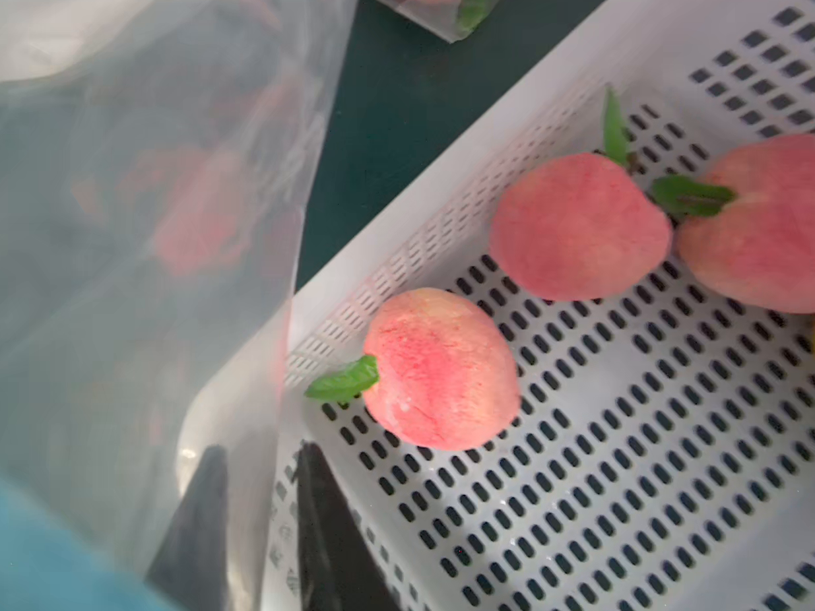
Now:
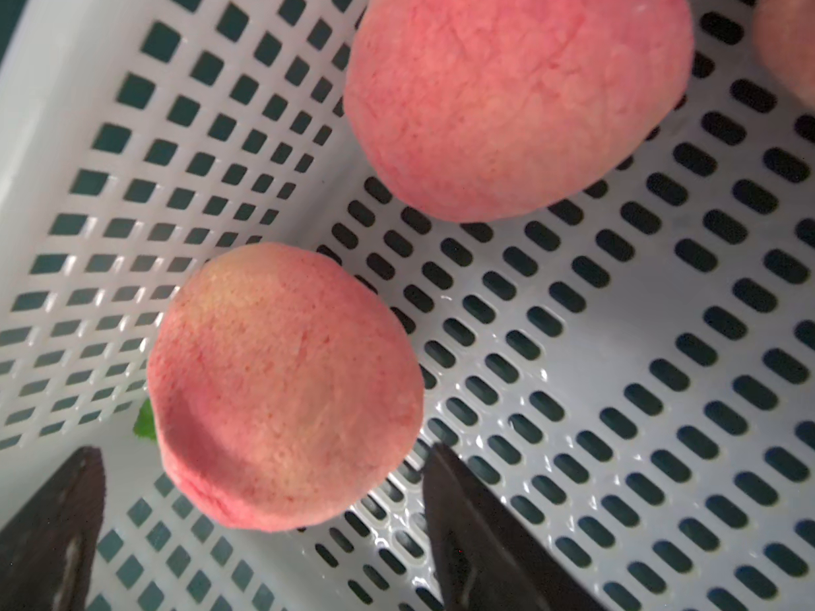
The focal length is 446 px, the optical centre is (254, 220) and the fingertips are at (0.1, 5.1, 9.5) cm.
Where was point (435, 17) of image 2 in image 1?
[573, 205]
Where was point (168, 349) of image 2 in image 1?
[410, 333]
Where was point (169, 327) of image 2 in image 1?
[404, 320]
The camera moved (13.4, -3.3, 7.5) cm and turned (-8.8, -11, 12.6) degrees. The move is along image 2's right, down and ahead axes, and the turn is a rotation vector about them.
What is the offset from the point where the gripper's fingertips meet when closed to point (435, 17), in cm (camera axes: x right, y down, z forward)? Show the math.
Match in image 1: (573, 205)
Lens distortion: small
With the camera's turn undone = (573, 205) rotated by (8.8, 11, -12.6) degrees = (716, 30)
Parallax in x = 716 - 435 = 281 px
Pixels from centre = 716 - 254 = 462 px
Depth = (focal length * move right - pixels from centre * move ahead) / parallax = (446 * 13.4 - 462 * 7.5) / 281 = (5976.4 - 3465) / 281 = 2511.4 / 281 = 8.9 cm
Right of the camera: about 3.6 cm
Down from the camera: about -3.8 cm
From the fingertips = (right, down, depth) - fingertips = (3.6, -3.8, 8.9) - (0.1, 5.1, 9.5) = (3.5, -8.9, -0.6) cm
Between the fingers? no
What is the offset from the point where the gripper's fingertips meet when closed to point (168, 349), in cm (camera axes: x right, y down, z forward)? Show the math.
Match in image 1: (410, 333)
Lens distortion: small
With the camera's turn undone = (410, 333) rotated by (8.8, 11, -12.6) degrees = (525, 221)
Parallax in x = 525 - 168 = 357 px
Pixels from centre = 525 - 254 = 271 px
Depth = (focal length * move right - pixels from centre * move ahead) / parallax = (446 * 13.4 - 271 * 7.5) / 357 = (5976.4 - 2032.5) / 357 = 3943.9 / 357 = 11.0 cm
Right of the camera: about -2.2 cm
Down from the camera: about 3.0 cm
From the fingertips = (right, down, depth) - fingertips = (-2.2, 3.0, 11.0) - (0.1, 5.1, 9.5) = (-2.3, -2.1, 1.5) cm
Between the fingers? no
